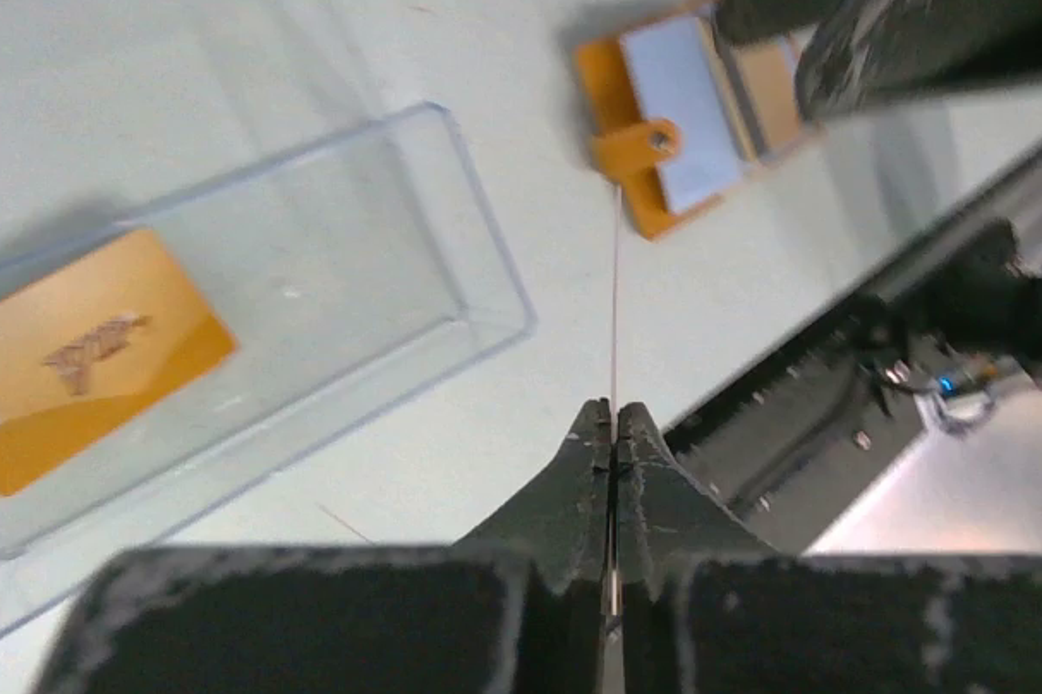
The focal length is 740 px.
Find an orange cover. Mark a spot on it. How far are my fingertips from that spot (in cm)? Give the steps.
Where the fingertips would meet: at (617, 415), depth: about 14.9 cm
Orange cover: at (35, 375), depth: about 24.3 cm
Forward = object depth - fingertip depth = 24.3 - 14.9 = 9.4 cm
Right of the fingertips: about -19.5 cm
Down from the fingertips: about -0.1 cm
Straight-line distance = sqrt(forward^2 + right^2 + down^2) = sqrt(9.4^2 + (-19.5)^2 + (-0.1)^2) = 21.6 cm
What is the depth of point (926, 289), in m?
0.532
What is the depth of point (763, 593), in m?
0.033
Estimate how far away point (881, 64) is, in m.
0.151
